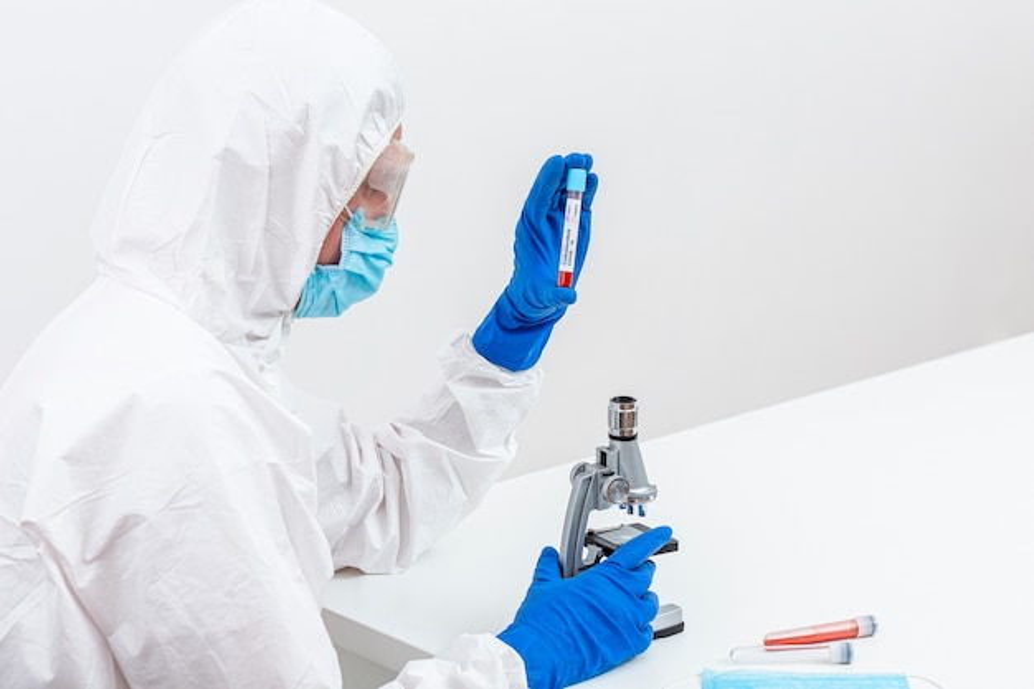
Work out which of the microscope and pixel (x=52, y=90) is closer to the camera.
A) pixel (x=52, y=90)
B) the microscope
B
If I'm looking through this camera, how far away is the clear safety goggles?
A) 0.71 metres
B) 1.50 metres
B
Range to pixel (x=694, y=486)?
A) 1.71 metres
B) 0.83 metres
C) 3.51 metres
D) 0.41 metres
A
Compare the depth of pixel (x=207, y=306) and pixel (x=534, y=499). Which is farther?
A) pixel (x=534, y=499)
B) pixel (x=207, y=306)
A
What's the 3D distance the clear safety goggles at (x=384, y=185) to the blue nitrile glove at (x=537, y=270)?
A) 0.08 metres
B) 0.16 metres
B
Tell me the distance from the viewpoint to the blue face mask at (x=349, y=271).
A) 1.50 metres
B) 0.80 metres
A
How far from the camera would you say the blue nitrile glove at (x=537, y=270) is?
A) 3.63 metres
B) 2.38 metres
C) 1.03 metres
D) 1.57 metres
D
